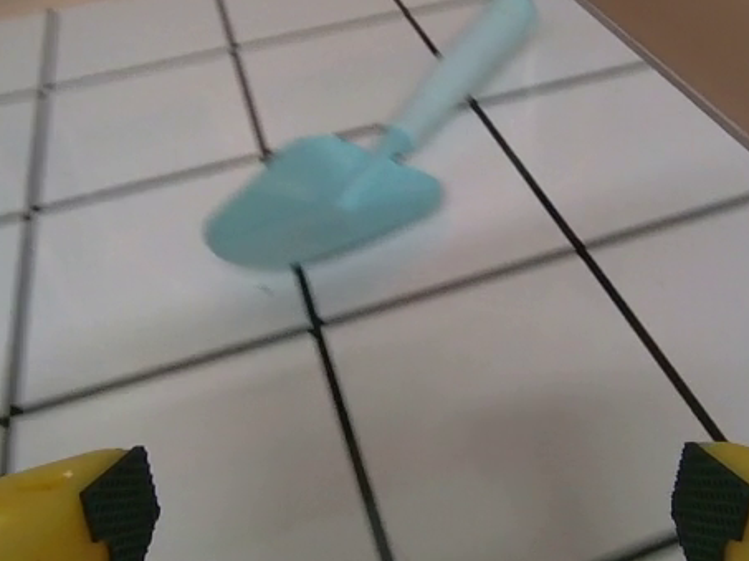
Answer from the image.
> Say how far the tool tip is from the light-blue scoop at pixel (343,194). In metres, please. Answer in JSON.
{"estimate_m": 0.172}
